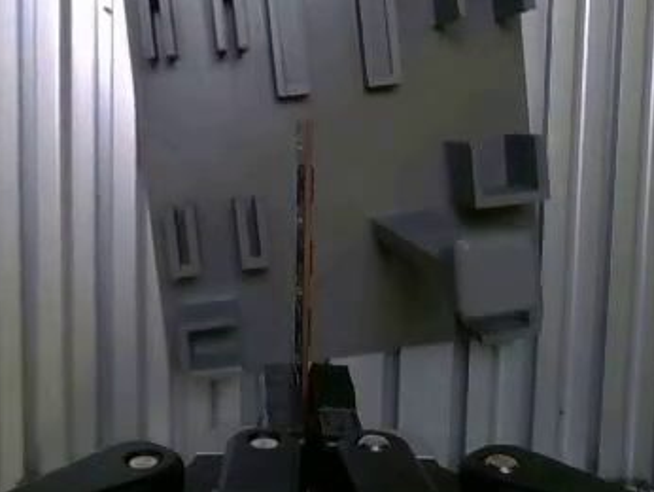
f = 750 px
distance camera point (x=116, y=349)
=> I'd estimate 39.7 cm.
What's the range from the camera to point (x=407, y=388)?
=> Roughly 43.0 cm from the viewpoint.
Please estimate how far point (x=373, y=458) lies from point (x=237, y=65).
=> Straight line: 28.9 cm.
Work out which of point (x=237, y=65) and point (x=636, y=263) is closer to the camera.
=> Should be point (x=237, y=65).
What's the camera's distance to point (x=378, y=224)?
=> It's roughly 39.2 cm from the lens.
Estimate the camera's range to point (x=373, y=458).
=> Estimated at 12.2 cm.
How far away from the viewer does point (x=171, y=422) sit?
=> Its depth is about 40.9 cm.
